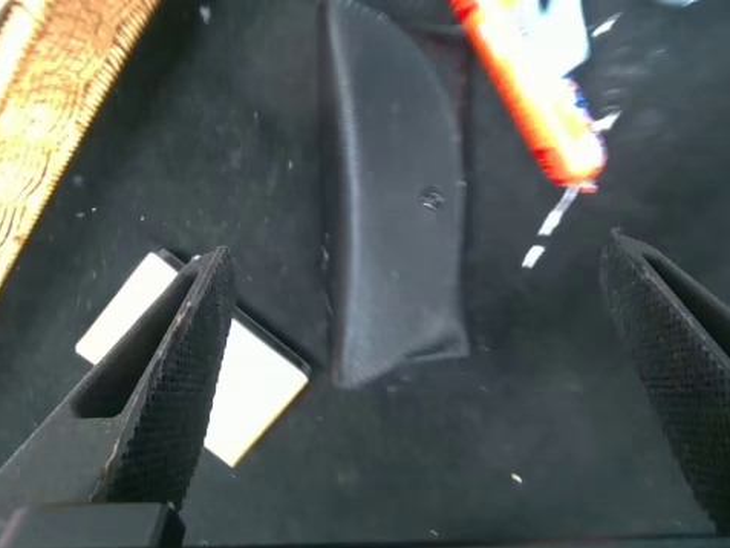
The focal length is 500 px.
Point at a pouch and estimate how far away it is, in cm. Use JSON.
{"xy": [387, 230], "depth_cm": 21.3}
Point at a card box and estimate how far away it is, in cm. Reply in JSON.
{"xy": [242, 398], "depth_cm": 24.4}
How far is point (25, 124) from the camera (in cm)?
19.8
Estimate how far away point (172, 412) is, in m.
0.084
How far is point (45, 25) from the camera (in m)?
0.178
